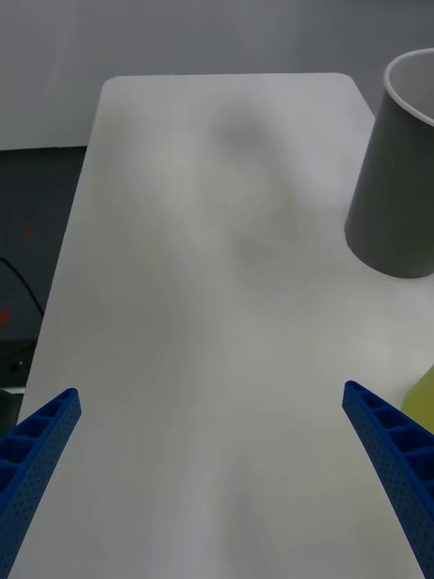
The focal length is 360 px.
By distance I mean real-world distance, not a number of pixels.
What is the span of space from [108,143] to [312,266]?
467 mm

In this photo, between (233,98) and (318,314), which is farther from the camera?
(233,98)

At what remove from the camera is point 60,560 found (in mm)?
315

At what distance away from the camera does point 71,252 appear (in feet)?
1.729

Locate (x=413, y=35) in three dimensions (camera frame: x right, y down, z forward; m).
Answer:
(0.935, -1.200, 1.642)

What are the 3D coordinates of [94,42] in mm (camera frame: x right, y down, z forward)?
(-514, -1082, 1515)

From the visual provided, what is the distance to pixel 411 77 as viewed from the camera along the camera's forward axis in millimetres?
441

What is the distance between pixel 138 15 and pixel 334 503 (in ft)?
5.920

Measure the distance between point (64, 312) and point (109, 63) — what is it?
1571 mm

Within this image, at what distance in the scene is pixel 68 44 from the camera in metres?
1.515

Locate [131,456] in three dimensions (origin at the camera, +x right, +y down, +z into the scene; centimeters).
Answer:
(-8.6, 17.1, 36.9)

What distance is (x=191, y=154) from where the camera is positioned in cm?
68.4

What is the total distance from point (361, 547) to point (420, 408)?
145 mm

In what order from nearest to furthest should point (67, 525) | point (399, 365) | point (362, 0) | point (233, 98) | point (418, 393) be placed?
point (67, 525)
point (418, 393)
point (399, 365)
point (233, 98)
point (362, 0)

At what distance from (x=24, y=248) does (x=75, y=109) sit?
0.752 m

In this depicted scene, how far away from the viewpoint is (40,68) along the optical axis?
62.06 inches

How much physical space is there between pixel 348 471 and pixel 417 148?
34.4 cm

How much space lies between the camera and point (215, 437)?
0.386m

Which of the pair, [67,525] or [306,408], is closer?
[67,525]

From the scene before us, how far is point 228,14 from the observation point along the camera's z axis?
1484 mm

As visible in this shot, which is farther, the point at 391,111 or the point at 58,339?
the point at 58,339

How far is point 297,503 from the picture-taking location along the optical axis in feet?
1.153

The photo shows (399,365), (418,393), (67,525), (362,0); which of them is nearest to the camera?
(67,525)
